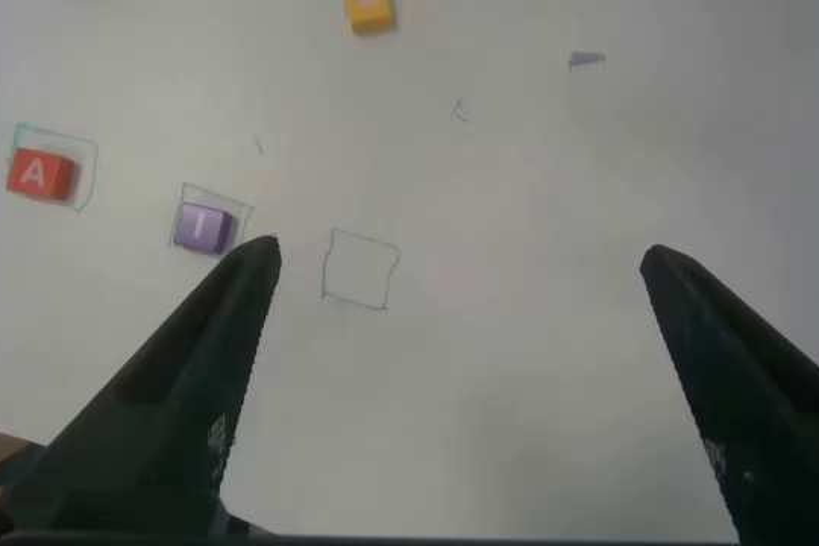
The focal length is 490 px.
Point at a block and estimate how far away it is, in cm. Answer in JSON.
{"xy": [40, 176], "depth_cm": 32.8}
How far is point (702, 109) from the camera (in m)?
0.38
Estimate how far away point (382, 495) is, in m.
0.34
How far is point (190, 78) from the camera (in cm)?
35.3
